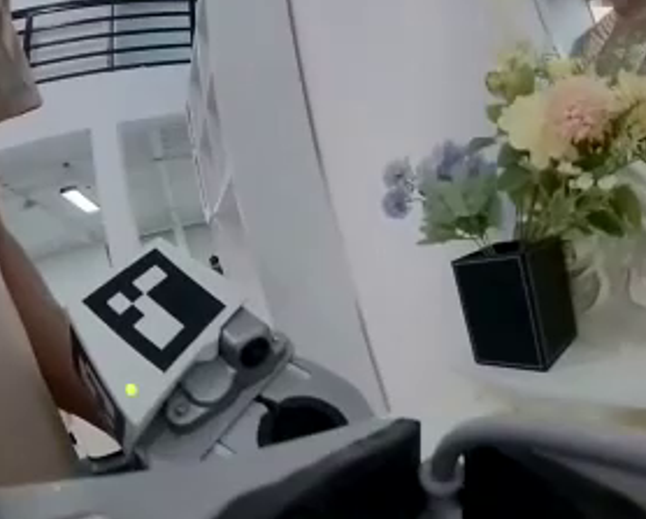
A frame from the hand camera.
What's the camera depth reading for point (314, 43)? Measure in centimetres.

92.1 cm.

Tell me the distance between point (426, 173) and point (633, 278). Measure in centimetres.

27.8 cm.

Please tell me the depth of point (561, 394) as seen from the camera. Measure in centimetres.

24.7 cm.

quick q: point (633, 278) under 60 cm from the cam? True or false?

True.

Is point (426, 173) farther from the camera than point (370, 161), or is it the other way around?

Point (370, 161).

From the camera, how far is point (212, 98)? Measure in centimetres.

117.9 cm.

